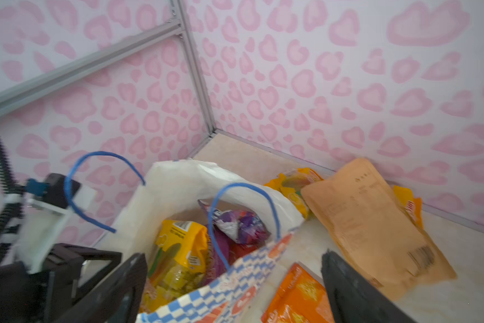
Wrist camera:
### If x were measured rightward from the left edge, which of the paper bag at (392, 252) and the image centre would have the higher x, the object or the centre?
the object

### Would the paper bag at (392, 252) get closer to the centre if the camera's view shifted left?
no

